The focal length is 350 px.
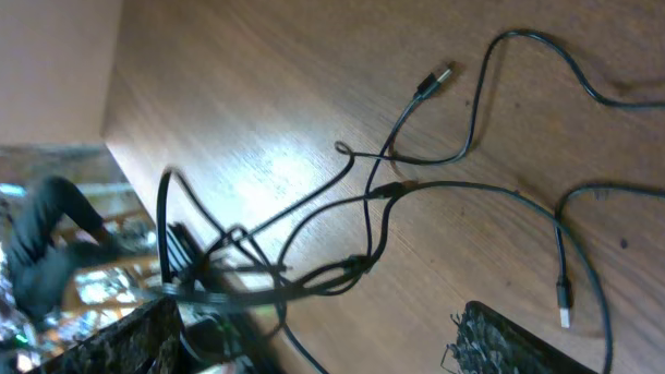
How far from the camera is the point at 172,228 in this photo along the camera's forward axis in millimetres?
568

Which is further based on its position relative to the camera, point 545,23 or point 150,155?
point 150,155

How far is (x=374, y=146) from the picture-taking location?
0.335m

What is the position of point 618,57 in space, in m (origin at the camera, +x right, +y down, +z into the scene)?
(0.177, -0.080, 0.222)

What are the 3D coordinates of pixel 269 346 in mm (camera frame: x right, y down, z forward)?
(-81, 206, 455)

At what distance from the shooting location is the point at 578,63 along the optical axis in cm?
23.5

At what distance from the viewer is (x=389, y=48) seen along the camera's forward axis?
12.50 inches

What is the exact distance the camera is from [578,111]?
23.7 centimetres

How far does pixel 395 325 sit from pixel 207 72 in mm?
407

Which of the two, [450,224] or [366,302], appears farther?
[366,302]

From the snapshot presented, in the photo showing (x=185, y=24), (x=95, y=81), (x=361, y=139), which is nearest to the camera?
(x=361, y=139)

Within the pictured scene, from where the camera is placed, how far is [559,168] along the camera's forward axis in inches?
9.66

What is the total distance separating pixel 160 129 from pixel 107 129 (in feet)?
0.789

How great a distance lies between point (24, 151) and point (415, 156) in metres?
2.526

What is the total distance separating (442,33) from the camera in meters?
0.288

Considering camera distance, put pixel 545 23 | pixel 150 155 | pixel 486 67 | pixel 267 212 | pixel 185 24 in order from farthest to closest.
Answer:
1. pixel 150 155
2. pixel 185 24
3. pixel 267 212
4. pixel 486 67
5. pixel 545 23

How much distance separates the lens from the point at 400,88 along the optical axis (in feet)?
1.029

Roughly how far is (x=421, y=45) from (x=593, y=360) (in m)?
0.264

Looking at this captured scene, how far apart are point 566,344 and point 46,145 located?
900 mm

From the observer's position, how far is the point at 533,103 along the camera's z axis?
0.252m

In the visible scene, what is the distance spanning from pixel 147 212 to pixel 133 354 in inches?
25.51

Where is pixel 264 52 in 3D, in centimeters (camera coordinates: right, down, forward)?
(-8.1, -15.9, 41.8)
